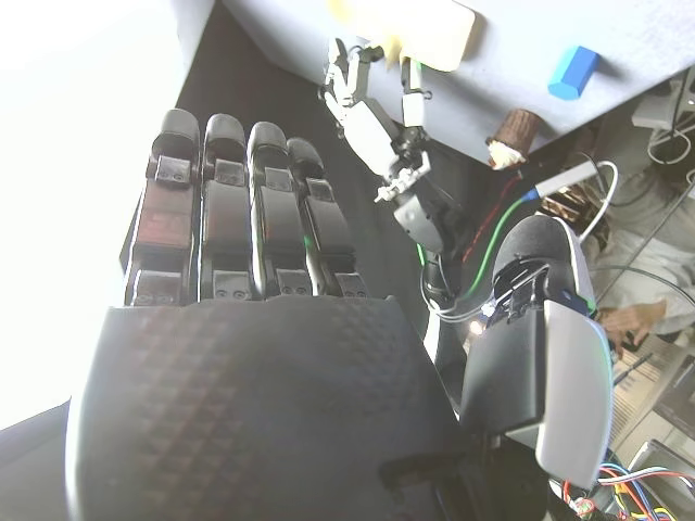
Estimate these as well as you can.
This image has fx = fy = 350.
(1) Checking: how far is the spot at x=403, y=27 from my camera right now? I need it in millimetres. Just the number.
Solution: 382
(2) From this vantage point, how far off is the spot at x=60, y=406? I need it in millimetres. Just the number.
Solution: 598
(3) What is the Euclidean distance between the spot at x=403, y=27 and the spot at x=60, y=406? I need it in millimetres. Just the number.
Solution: 810
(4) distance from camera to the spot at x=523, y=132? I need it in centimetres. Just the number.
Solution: 46.1
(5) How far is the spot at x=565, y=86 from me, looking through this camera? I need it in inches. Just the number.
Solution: 12.0
